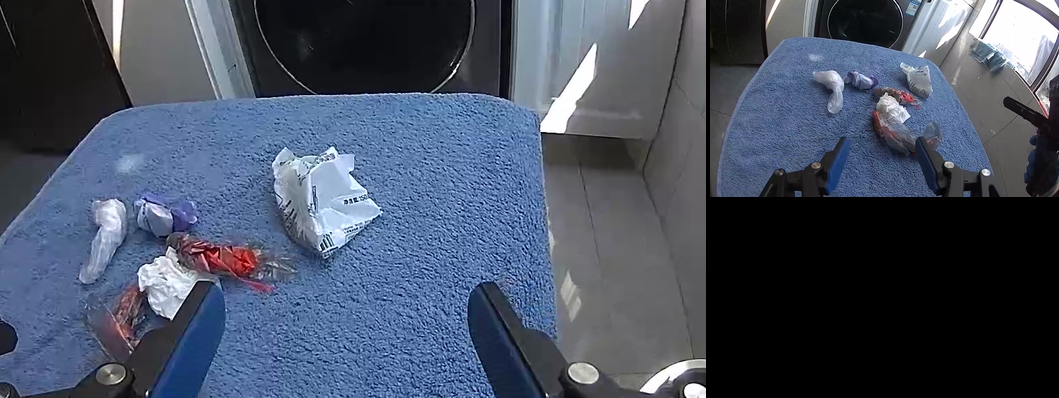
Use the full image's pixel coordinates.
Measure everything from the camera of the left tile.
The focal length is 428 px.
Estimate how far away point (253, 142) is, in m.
0.464
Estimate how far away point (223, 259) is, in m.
0.309
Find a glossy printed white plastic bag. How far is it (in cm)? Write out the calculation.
Pixel: (326, 199)
Endpoints: (281, 216), (355, 178)
Size in the image = √((355 - 281)² + (216 - 178)²) = 83 px
Real size ≈ 6.9 cm
Depth = focal length · real size / size in the image = 428 · 6.9 / 83 = 35.6 cm
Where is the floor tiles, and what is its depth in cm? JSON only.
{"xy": [607, 285], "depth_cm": 75.5}
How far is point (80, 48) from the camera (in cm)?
109.6
